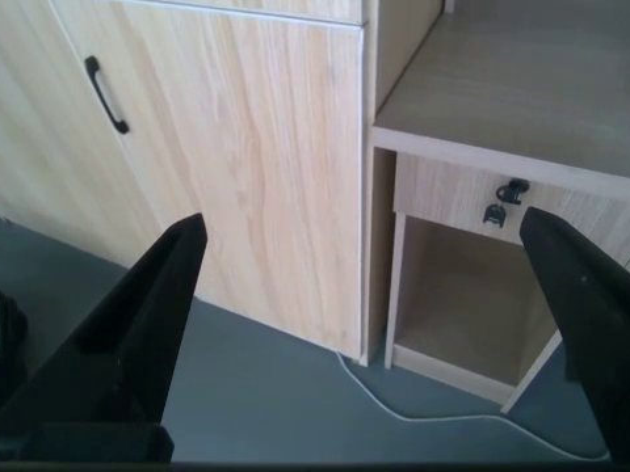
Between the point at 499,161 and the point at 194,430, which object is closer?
the point at 499,161

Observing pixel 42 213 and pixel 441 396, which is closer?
pixel 441 396

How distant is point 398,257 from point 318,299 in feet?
0.673

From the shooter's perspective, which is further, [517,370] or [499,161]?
[517,370]

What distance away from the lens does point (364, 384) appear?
99.0cm

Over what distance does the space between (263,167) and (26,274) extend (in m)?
0.978

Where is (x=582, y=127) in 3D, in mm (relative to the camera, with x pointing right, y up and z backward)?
(301, 121, -478)

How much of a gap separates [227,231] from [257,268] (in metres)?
0.098

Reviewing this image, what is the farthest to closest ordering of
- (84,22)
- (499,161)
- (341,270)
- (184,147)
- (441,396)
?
(441,396) > (341,270) > (184,147) > (84,22) > (499,161)

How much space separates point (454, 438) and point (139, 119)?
0.874m

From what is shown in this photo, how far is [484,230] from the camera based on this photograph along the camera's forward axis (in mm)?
555

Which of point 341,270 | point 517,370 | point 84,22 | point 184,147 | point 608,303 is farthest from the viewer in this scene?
point 517,370

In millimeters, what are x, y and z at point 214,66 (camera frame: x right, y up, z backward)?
(-122, 207, -531)

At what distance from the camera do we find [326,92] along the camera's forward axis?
494 mm

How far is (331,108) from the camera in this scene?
1.661 feet

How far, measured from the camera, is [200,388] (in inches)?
39.50

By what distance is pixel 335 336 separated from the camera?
906 millimetres

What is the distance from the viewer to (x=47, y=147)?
32.75 inches

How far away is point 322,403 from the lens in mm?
969

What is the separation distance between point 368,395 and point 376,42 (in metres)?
0.776

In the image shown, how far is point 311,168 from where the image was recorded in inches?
23.12

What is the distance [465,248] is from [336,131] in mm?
655

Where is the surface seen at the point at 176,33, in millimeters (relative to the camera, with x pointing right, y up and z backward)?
(-164, 241, -519)
